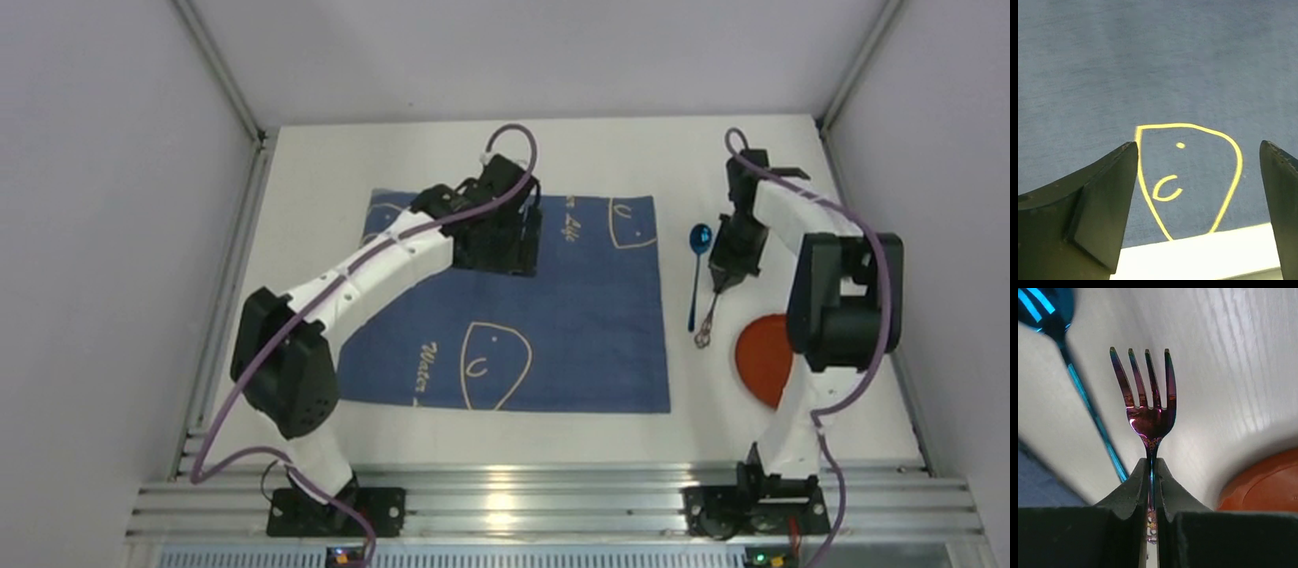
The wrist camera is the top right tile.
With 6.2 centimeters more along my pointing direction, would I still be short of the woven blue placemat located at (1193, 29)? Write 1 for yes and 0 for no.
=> 1
